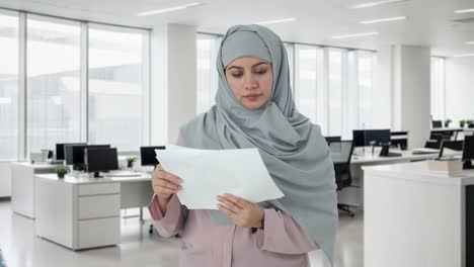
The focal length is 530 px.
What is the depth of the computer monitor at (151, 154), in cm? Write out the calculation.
Opposite edges: (139, 148), (165, 148)
Real size ~ 33.9 cm
Size in pixels = 165 - 139 = 26 px
Distance from the camera = focal length * real size / size in pixels = 530 * 33.9 / 26 = 691.0 cm
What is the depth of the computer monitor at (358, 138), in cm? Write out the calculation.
Opposite edges: (358, 129), (358, 146)
Real size ~ 28.8 cm
Size in pixels = 146 - 129 = 17 px
Distance from the camera = focal length * real size / size in pixels = 530 * 28.8 / 17 = 897.9 cm
